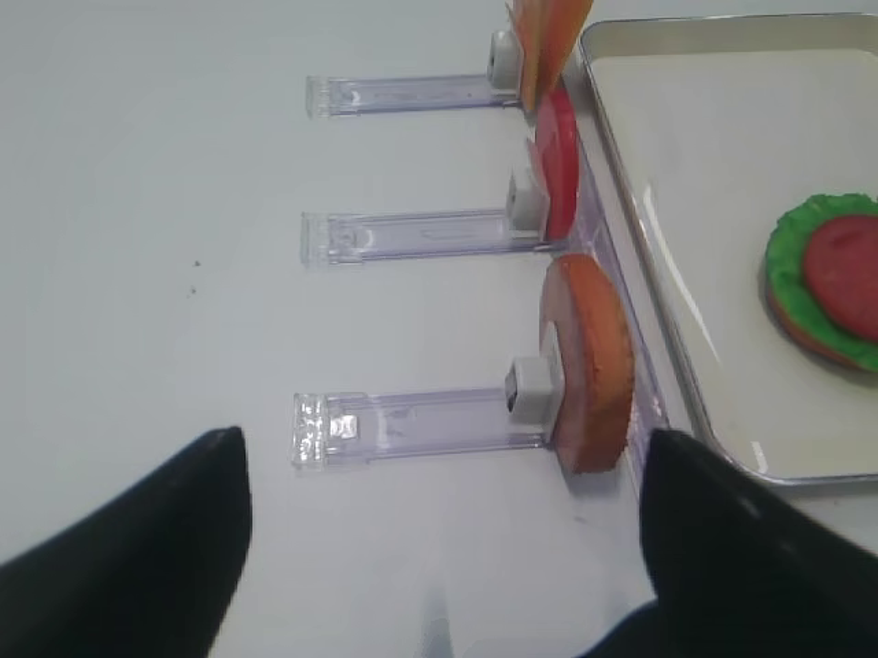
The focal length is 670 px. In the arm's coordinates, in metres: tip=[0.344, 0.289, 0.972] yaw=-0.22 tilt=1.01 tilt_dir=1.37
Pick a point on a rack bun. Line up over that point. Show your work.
Rack bun: at (594, 359)
Where the gripper would land: (457, 650)
Gap right in the picture ≈ 0.056 m
Gap up in the picture ≈ 0.083 m
Picture right, in the arm's axes = (cos(yaw), sin(yaw)) = (cos(-0.22), sin(-0.22)) = (0.976, -0.218)
Picture up, in the arm's axes = (-sin(yaw), cos(yaw)) = (0.218, 0.976)
Move = gap right × picture right + gap up × picture up = 0.056 × (0.976, -0.218) + 0.083 × (0.218, 0.976) = (0.073, 0.069) m
Target = tip + move = (0.344, 0.289) + (0.073, 0.069) = (0.417, 0.358) m
Length of the move = √(0.073² + 0.069²) = 0.100 m
Lined up already (within 0.02 m)? 0.100 ≥ 0.02, so no
